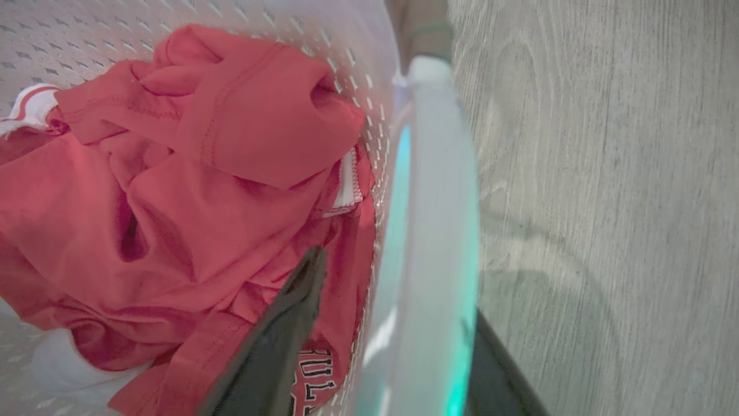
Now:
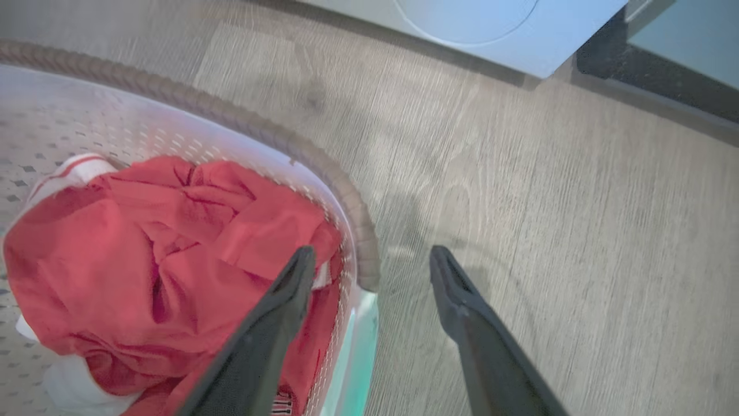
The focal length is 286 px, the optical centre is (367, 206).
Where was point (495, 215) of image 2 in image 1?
[571, 78]
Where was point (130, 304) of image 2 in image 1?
[103, 250]
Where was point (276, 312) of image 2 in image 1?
on the gripper
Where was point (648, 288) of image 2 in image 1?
out of view
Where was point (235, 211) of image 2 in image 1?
[200, 89]
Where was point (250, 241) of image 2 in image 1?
[221, 114]
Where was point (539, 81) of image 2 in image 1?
out of view
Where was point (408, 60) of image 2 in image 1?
out of view
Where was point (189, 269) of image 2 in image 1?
[161, 189]
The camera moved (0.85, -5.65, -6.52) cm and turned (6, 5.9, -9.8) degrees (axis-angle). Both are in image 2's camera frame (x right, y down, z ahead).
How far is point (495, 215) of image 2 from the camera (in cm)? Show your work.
Match in image 1: (571, 78)
Lens distortion: small
With the camera's turn undone = (571, 78) rotated by (-6, -5.9, 9.8) degrees = (538, 149)
Shift in y = 149 - 215 = -66 px
Pixels from centre = 149 - 206 = -57 px
Depth = (focal length * move down - pixels from centre * move ahead) / shift = (286 * (-5.65) - (-57) * (-6.52)) / (-66) = (-1615.9 - 371.64) / (-66) = -1987.54 / (-66) = 30.1 cm
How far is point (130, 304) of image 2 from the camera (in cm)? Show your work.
Match in image 1: (103, 250)
Lens distortion: too large to triangulate
Estimated depth: about 19.5 cm
